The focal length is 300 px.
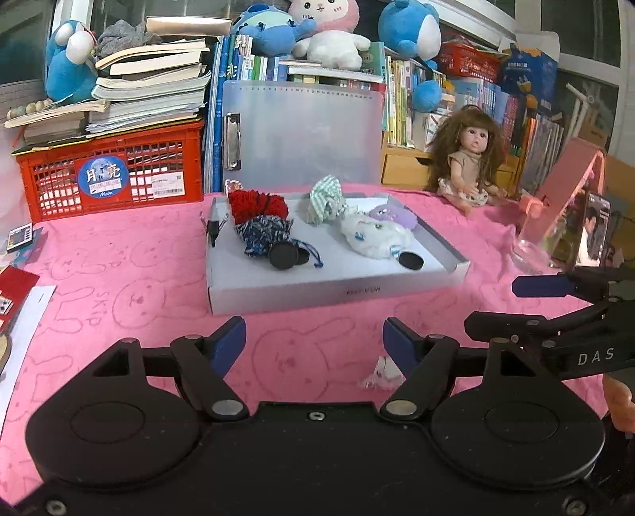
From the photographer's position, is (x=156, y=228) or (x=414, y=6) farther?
(x=414, y=6)

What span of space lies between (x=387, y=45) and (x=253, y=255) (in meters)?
0.595

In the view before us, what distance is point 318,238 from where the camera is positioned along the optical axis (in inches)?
16.29

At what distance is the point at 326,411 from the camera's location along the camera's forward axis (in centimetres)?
6.0

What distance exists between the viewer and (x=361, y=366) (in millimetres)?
237

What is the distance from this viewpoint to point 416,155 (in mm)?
642

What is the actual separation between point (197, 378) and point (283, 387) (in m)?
0.160

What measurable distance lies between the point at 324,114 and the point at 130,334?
0.486m

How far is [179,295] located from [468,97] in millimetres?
778

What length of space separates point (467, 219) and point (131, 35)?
714 millimetres

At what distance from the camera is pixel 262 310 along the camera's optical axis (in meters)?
0.277

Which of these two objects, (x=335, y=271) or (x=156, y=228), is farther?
(x=156, y=228)

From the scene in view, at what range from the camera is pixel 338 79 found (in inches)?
21.23

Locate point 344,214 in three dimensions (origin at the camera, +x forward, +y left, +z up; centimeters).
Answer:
(41.1, -3.9, 4.9)

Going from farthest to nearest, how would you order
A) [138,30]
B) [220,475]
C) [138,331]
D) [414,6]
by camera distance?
[414,6] > [138,30] > [138,331] > [220,475]

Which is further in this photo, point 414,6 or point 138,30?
point 414,6

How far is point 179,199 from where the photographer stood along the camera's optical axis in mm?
491

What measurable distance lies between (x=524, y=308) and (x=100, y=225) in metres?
0.653

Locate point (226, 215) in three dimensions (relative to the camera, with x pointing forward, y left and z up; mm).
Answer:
(435, 138, 53)

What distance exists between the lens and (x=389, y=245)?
363mm

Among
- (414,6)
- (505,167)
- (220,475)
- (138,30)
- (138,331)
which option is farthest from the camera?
(505,167)

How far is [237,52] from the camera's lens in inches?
16.14

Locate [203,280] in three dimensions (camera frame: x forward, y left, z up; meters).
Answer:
(0.312, 0.126, -0.034)
